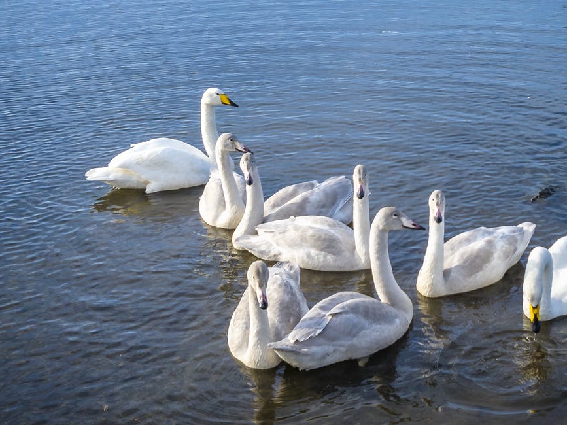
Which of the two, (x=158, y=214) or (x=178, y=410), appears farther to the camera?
(x=158, y=214)

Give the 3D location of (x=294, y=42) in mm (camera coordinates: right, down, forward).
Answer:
(350, -5304, 23661)

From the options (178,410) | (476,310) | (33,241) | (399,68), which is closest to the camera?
(178,410)

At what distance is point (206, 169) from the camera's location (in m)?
14.2

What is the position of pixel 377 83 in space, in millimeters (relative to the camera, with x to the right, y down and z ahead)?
(2360, -3237, 18925)

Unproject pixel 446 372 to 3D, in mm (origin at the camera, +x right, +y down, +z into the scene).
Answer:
(1770, 1739, 8168)

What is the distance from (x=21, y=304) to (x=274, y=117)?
8294 mm

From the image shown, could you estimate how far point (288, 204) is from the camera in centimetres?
1196

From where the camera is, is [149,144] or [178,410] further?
[149,144]

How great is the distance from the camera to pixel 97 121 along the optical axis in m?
17.6

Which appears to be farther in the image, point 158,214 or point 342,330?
point 158,214

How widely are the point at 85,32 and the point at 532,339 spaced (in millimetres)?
21701

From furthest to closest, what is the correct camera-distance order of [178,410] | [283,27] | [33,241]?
[283,27], [33,241], [178,410]

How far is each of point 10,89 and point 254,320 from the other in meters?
14.4

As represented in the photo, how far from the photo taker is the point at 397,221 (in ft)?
29.4

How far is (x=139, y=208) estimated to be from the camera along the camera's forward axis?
532 inches

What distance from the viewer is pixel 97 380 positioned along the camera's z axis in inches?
335

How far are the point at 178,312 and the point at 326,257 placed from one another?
7.26 feet

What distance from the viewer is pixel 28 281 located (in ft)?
35.7

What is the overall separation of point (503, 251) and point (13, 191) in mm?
8739

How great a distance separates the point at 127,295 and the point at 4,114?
9.71 m

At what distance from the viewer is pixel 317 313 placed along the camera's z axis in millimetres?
8578

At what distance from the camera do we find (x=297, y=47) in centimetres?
2300
